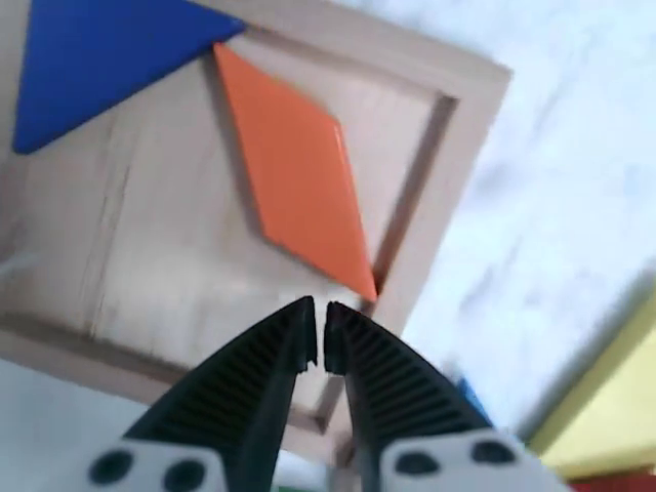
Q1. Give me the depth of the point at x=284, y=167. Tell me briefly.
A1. Somewhere near 5 in.

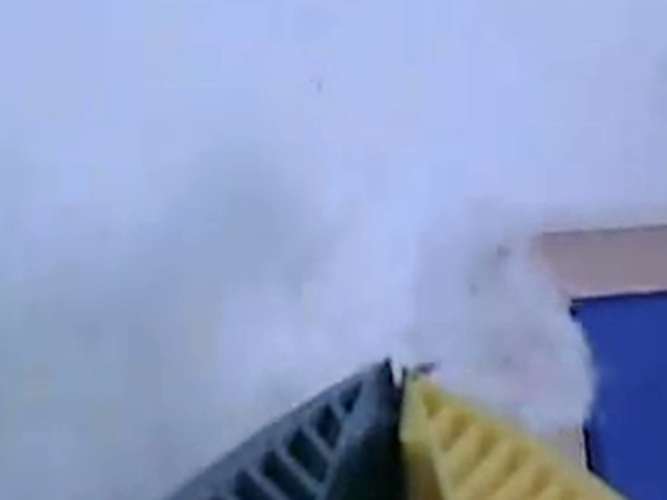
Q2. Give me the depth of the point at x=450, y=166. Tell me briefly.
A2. Somewhere near 6 in.

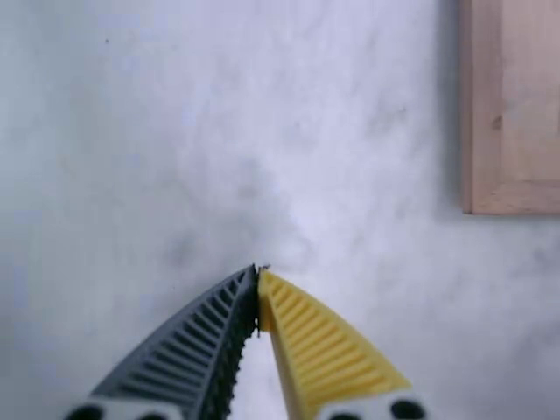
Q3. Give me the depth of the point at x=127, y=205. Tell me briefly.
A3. Somewhere near 5 in.

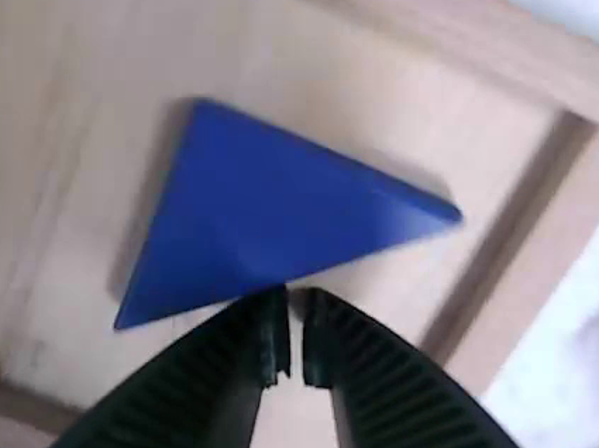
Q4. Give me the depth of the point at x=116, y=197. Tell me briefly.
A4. Somewhere near 5 in.

